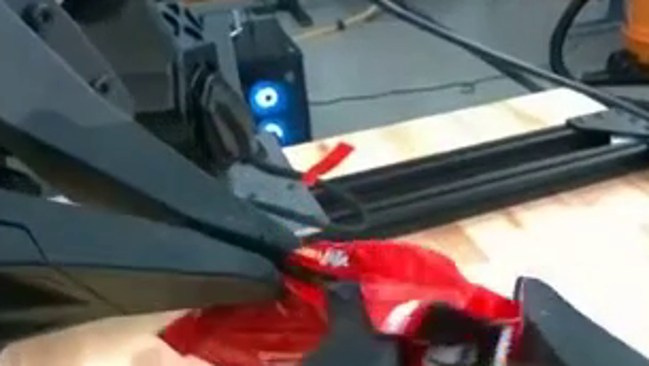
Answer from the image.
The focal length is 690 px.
What is the depth value of pixel column 505, row 154? A rough figure will do. Reply in plain English.
About 566 mm.

which one closer to camera, pixel column 371, row 177 or pixel column 384, row 84? Reply in plain English.
Pixel column 371, row 177 is closer.

is pixel column 24, row 360 more distant from the lens than pixel column 126, row 258
(yes/no)
Yes

Checking: how far is pixel column 530, row 156 from my camera right now? A rough figure will do. Reply in plain English.
566 mm, roughly.

camera to pixel column 586, row 186 distance pls
A rough figure will do. Reply in plain English.
About 533 mm from the camera.

